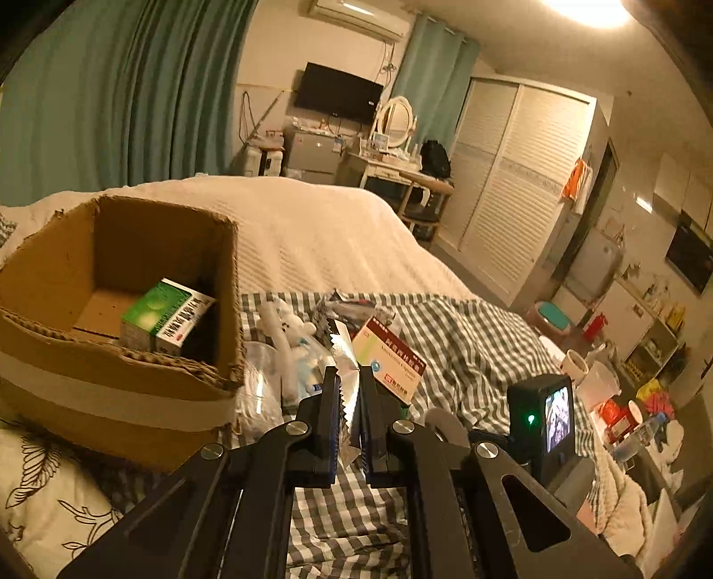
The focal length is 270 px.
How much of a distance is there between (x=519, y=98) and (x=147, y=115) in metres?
3.009

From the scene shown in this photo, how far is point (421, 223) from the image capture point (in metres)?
1.852

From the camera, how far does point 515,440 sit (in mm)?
149

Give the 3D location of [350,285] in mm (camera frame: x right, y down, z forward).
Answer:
(5, -35, 470)

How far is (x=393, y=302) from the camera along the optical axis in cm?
45.1

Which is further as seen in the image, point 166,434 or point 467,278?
point 467,278

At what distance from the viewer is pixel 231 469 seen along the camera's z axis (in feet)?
0.197

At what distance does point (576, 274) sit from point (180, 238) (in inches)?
124.93

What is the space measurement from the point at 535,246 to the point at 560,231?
0.301 m

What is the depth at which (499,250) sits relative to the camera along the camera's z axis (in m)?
2.020

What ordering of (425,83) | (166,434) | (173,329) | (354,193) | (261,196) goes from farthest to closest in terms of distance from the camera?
(425,83)
(354,193)
(261,196)
(173,329)
(166,434)

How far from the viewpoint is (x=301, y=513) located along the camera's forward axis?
19.7cm

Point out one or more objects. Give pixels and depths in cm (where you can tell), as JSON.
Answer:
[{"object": "green medicine box", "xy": [165, 314], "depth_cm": 21.7}, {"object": "open cardboard box", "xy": [112, 379]}, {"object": "thin foil snack packet", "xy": [346, 356], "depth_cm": 12.8}]

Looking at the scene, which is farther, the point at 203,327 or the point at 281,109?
the point at 281,109

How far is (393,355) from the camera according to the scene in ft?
1.082

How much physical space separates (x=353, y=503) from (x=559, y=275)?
2.922 meters

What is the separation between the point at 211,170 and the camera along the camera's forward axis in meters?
1.745

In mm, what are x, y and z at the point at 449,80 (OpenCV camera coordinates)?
(991, -2190, 1866)
